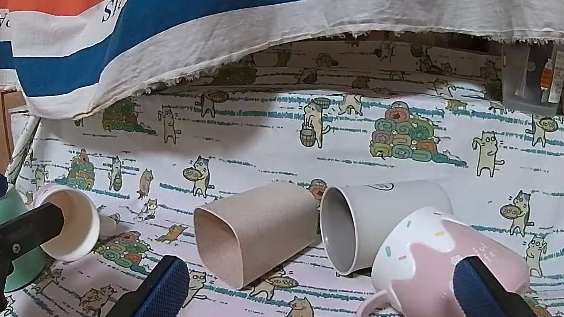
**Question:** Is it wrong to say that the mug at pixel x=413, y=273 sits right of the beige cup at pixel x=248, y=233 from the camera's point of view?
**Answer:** no

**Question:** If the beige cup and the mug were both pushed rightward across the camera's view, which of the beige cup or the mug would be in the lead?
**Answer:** the mug

